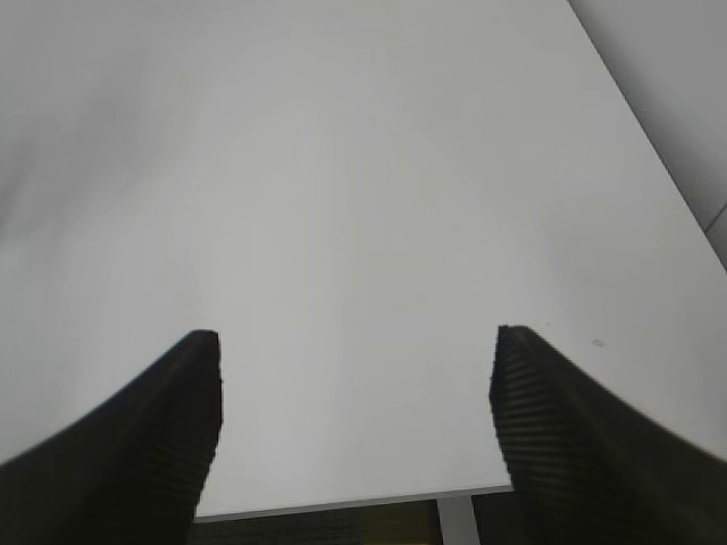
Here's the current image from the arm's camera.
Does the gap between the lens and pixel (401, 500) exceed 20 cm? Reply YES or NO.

YES

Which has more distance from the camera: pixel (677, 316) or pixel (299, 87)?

pixel (299, 87)

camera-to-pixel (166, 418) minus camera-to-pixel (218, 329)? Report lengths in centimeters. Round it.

about -31 cm

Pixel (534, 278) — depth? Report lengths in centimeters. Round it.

about 43 cm

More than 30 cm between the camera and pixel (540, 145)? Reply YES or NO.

YES

